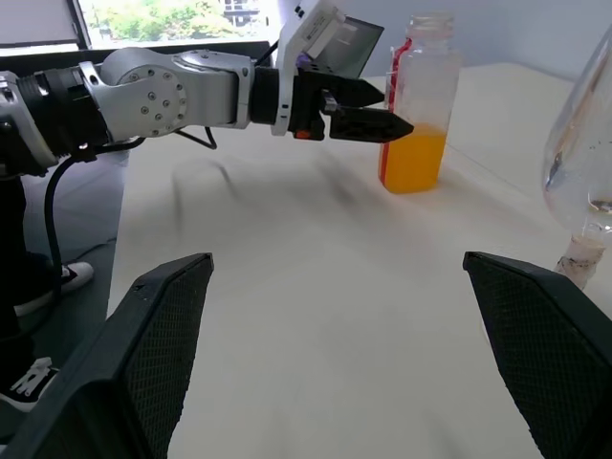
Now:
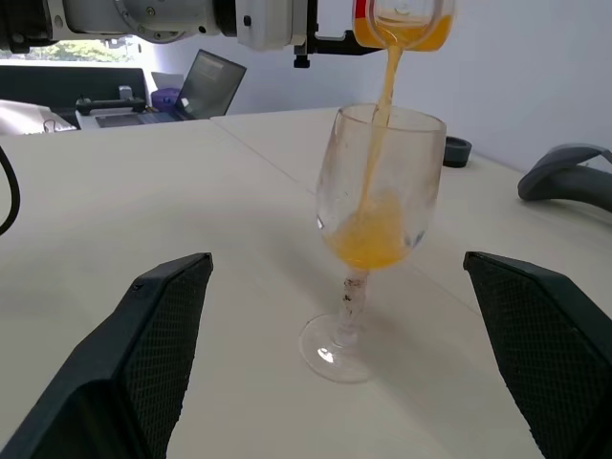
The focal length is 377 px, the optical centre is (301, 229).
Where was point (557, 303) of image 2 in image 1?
on the gripper
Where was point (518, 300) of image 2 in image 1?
on the gripper
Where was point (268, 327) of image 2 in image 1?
[421, 302]
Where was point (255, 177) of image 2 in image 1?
hidden
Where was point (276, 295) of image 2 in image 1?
[428, 268]
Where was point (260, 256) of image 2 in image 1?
[406, 226]
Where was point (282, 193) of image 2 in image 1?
hidden
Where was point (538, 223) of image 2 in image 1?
out of view
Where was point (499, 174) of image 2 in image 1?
out of view
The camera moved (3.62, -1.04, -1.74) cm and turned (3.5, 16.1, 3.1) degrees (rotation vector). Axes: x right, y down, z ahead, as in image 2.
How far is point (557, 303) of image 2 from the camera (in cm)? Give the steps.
Match in image 1: it moves with the camera, so can't triangulate
Depth by eye ≈ 6.9 cm
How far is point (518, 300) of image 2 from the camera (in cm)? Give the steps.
Match in image 1: it moves with the camera, so can't triangulate
Depth by eye ≈ 7.9 cm
